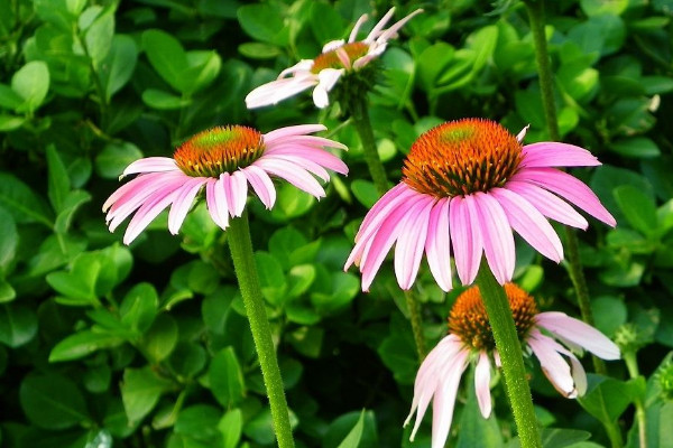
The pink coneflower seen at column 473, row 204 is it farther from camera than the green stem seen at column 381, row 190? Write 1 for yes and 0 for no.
0
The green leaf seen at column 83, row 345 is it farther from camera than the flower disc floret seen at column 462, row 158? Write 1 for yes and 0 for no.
1
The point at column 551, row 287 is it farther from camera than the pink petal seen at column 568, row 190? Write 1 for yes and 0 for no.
1
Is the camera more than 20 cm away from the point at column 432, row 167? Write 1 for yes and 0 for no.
1
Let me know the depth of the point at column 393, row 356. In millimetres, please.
633 mm.
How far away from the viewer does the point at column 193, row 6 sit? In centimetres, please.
72.7 cm.
